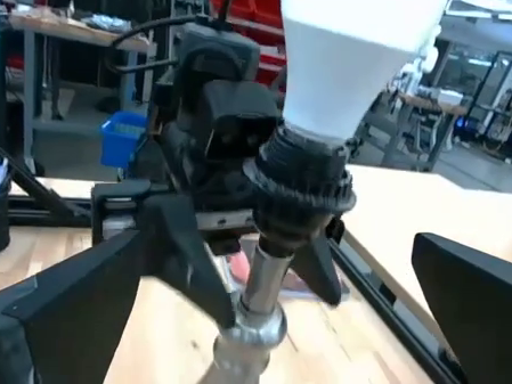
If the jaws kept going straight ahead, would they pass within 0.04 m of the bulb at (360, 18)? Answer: No
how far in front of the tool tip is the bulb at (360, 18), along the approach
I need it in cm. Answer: The approach depth from the fingertips to the bulb at (360, 18) is about 3.7 cm.
